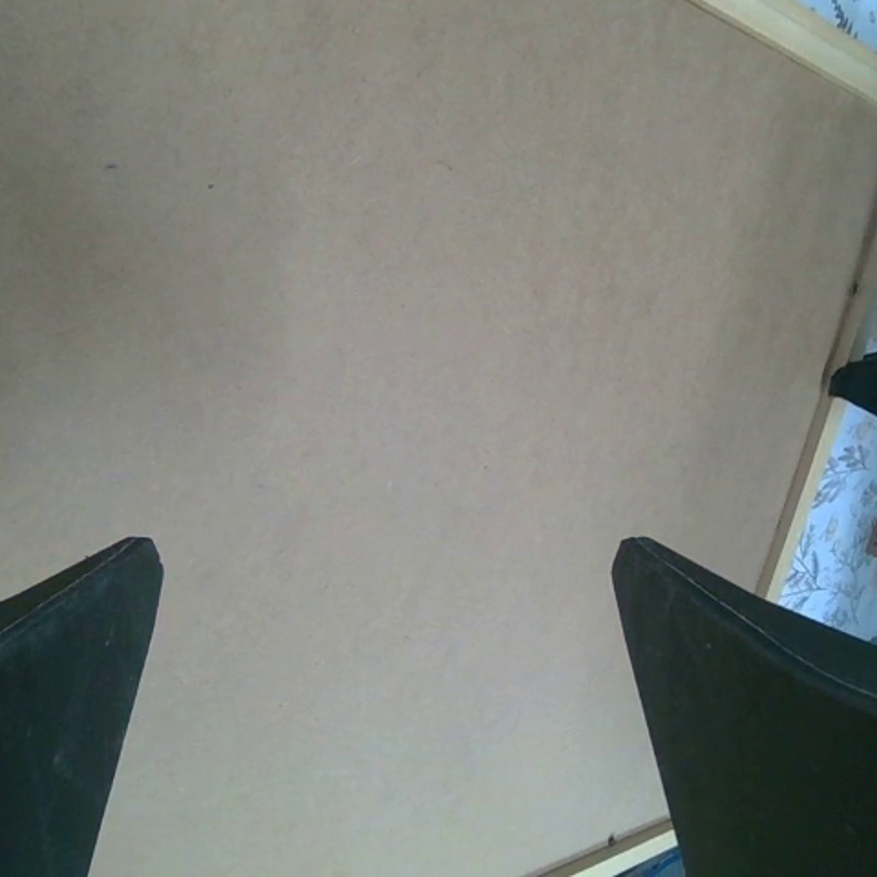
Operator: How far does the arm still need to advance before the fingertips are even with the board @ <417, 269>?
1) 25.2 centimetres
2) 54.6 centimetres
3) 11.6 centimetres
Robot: 3
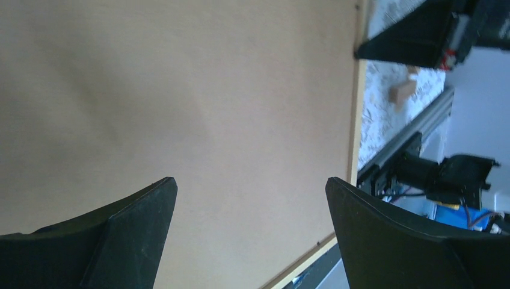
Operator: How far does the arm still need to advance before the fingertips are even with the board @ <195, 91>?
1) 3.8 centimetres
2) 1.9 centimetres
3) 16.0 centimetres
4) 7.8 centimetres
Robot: 4
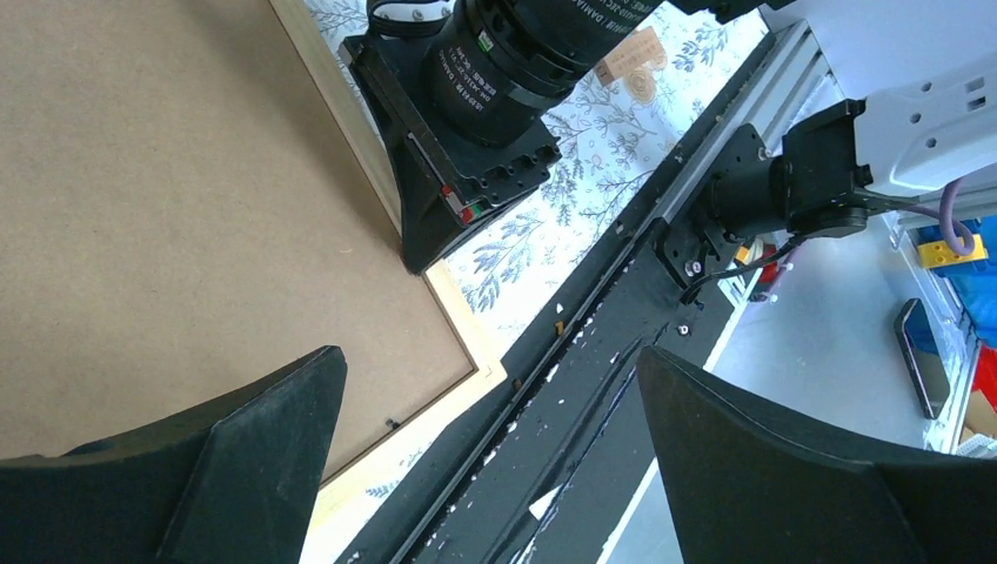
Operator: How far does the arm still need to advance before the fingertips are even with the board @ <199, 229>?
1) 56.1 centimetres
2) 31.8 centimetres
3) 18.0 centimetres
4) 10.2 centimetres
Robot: 4
